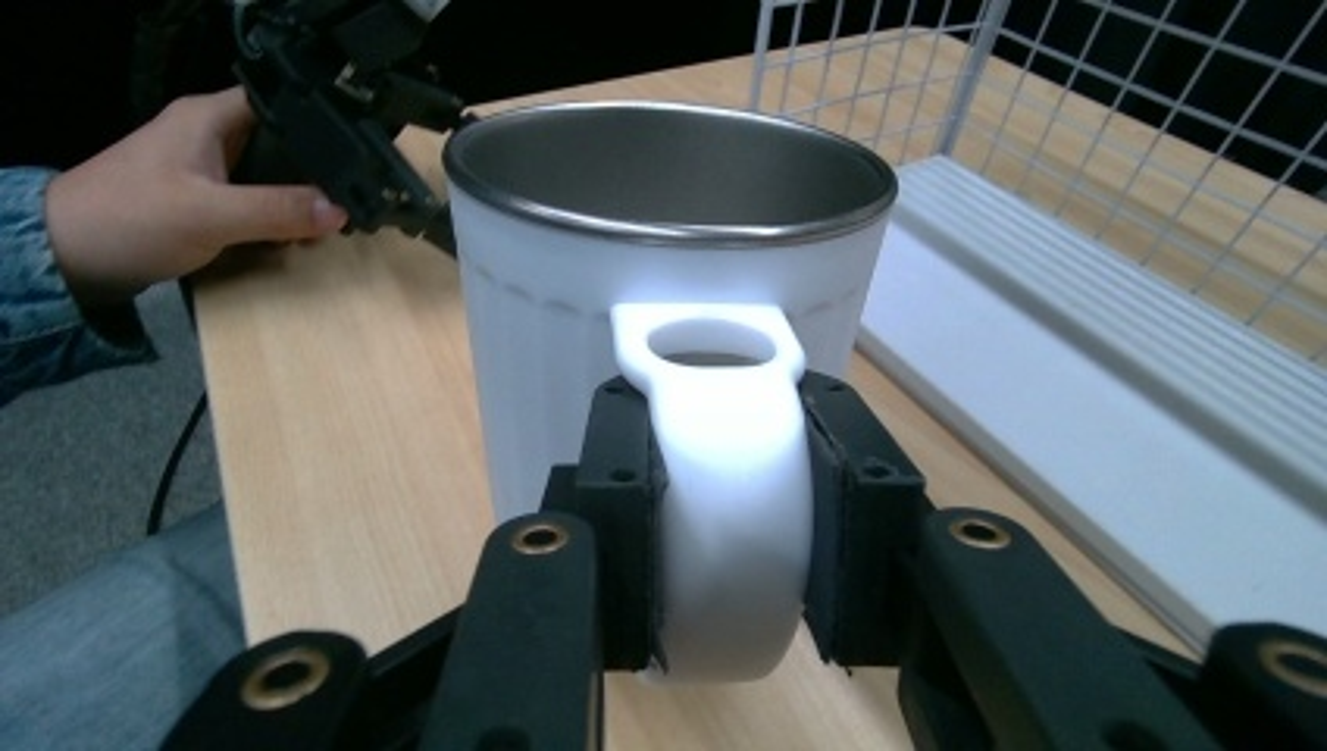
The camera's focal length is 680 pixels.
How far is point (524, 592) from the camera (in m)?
0.059
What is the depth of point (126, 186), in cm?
26.8
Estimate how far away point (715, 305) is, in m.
0.096
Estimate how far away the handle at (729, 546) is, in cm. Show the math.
Actual span ≈ 4.9 cm
Endpoints: (704, 305), (743, 678)
Apparent span = √((743 − 704)² + (678 − 305)²) = 375 px
Distance from the camera = focal length × actual span / apparent span = 680 × 4.9 / 375 = 8.9 cm
